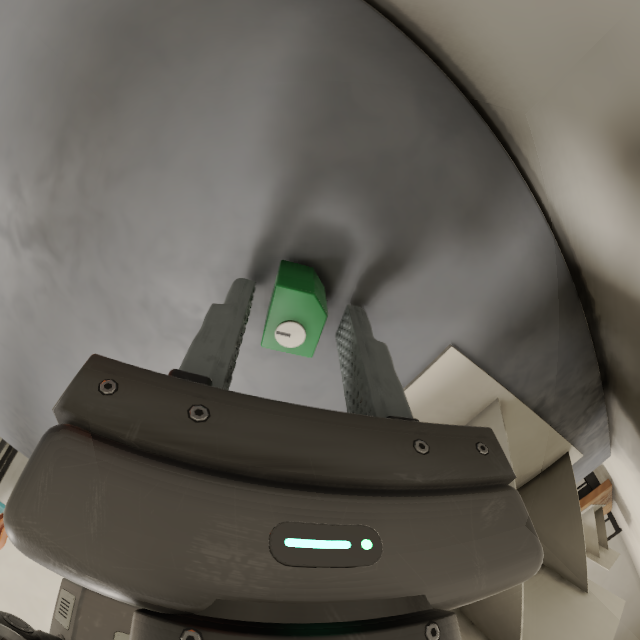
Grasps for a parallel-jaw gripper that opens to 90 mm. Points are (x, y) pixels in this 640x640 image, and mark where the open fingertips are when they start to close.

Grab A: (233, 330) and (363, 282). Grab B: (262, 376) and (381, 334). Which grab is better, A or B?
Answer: A

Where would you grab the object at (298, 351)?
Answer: [[250, 288], [341, 310]]

